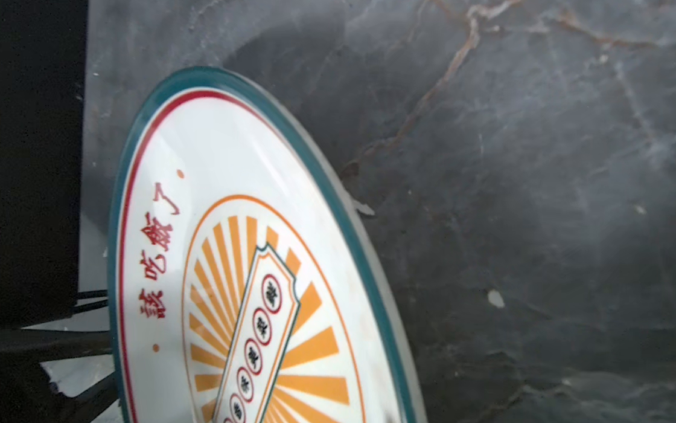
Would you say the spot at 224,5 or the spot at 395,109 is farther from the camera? The spot at 224,5
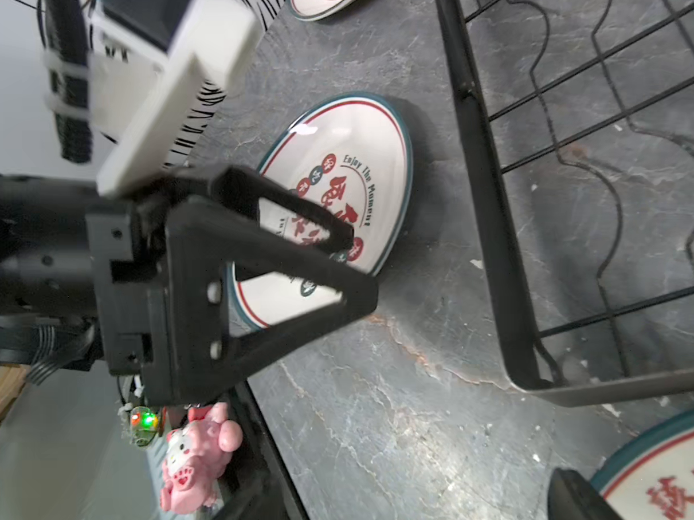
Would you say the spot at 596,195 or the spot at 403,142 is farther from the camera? The spot at 403,142
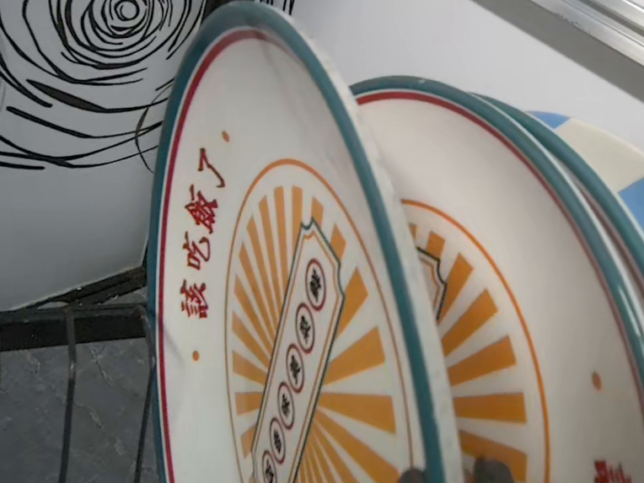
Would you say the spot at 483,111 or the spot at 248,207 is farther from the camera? The spot at 248,207
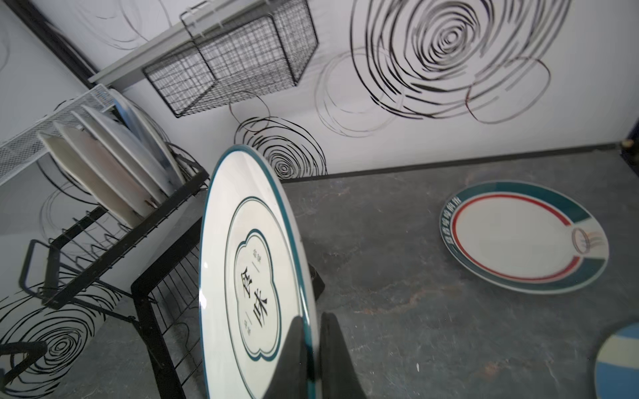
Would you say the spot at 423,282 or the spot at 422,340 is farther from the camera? The spot at 423,282
